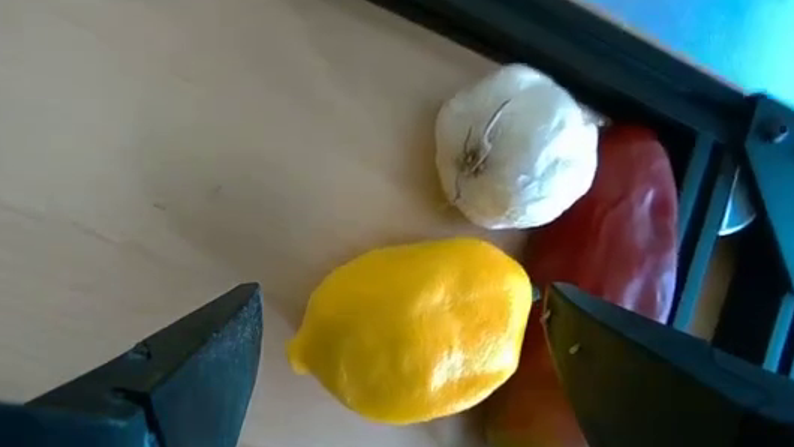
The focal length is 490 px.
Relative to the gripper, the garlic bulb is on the right.
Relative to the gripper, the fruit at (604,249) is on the right.
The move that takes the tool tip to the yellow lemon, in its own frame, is 0.2 cm to the right, 1.3 cm down and 0.6 cm forward.
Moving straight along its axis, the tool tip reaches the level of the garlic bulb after 3.4 cm.
